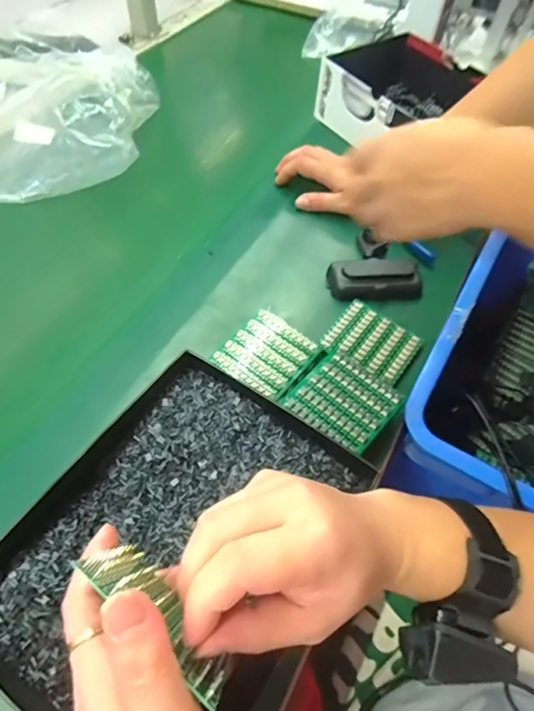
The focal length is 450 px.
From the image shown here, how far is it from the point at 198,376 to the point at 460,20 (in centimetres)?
95.1

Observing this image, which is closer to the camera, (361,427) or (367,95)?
(361,427)

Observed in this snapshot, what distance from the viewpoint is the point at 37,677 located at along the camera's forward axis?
273 millimetres

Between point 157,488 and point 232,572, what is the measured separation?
16.2 cm

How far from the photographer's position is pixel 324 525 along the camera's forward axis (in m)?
0.211

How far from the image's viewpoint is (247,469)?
0.342m

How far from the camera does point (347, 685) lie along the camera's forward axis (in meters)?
0.441

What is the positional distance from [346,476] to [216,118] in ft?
4.415

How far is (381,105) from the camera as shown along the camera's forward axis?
61.9 centimetres

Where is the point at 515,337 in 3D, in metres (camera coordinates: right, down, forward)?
(0.433, -0.032, 0.783)

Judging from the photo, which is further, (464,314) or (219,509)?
(464,314)

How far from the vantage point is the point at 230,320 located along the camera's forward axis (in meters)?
0.497

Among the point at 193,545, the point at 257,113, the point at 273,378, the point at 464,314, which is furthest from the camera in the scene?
the point at 257,113

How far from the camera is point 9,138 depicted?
668 millimetres

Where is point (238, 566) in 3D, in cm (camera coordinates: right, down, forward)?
(-1.2, 9.2, 19.6)

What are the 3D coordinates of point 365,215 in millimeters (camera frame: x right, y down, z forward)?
(88, -125, 401)

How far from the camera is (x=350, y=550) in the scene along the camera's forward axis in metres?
0.216

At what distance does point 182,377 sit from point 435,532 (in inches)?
8.57

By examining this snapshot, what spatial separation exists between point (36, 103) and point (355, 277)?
518 mm

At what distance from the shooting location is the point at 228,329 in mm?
483

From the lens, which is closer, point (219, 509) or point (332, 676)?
point (219, 509)

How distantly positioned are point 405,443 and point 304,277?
0.728 ft

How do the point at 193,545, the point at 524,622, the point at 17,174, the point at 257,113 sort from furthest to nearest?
the point at 257,113
the point at 17,174
the point at 524,622
the point at 193,545
